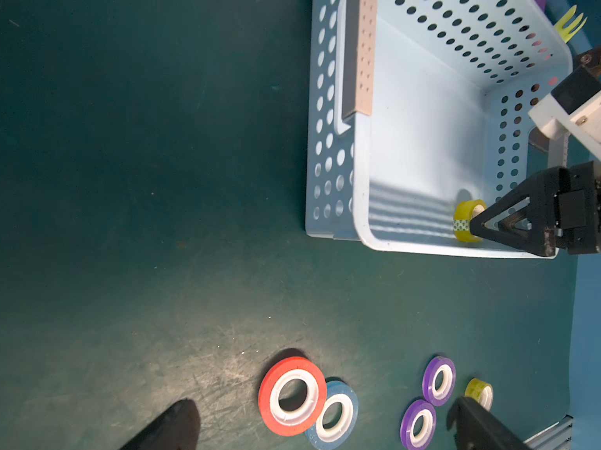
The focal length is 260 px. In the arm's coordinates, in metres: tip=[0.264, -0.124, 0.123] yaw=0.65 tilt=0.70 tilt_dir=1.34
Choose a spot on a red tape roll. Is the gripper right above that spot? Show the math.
Red tape roll: pixel (286, 423)
Where the gripper would land: (243, 316)
Offset right in the image: about 0.030 m
Offset up in the image: about -0.082 m
Image right, in the arm's axes = (cos(yaw), sin(yaw)) = (cos(0.65), sin(0.65)) = (0.796, 0.605)
Image up, in the arm's axes = (-sin(yaw), cos(yaw)) = (-0.605, 0.796)
Move = offset right * image right + offset up * image up = 0.030 * (0.796, 0.605) + (-0.082) * (-0.605, 0.796) = (0.073, -0.047) m
New position = tip + move = (0.264, -0.124) + (0.073, -0.047) = (0.337, -0.171) m
Distance to move = sqrt(0.073^2 + (-0.047)^2) = 0.087 m
Lined up (within 0.02 m)? 0.087 >= 0.02, so no
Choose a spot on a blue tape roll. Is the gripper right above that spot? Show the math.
Blue tape roll: pixel (325, 439)
Where the gripper would land: (243, 316)
Offset right in the image: about 0.067 m
Offset up in the image: about -0.111 m
Image right, in the arm's axes = (cos(yaw), sin(yaw)) = (cos(0.65), sin(0.65)) = (0.796, 0.605)
Image up, in the arm's axes = (-sin(yaw), cos(yaw)) = (-0.605, 0.796)
Move = offset right * image right + offset up * image up = 0.067 * (0.796, 0.605) + (-0.111) * (-0.605, 0.796) = (0.120, -0.048) m
New position = tip + move = (0.264, -0.124) + (0.120, -0.048) = (0.384, -0.172) m
Distance to move = sqrt(0.120^2 + (-0.048)^2) = 0.129 m
Lined up (within 0.02 m)? 0.129 >= 0.02, so no
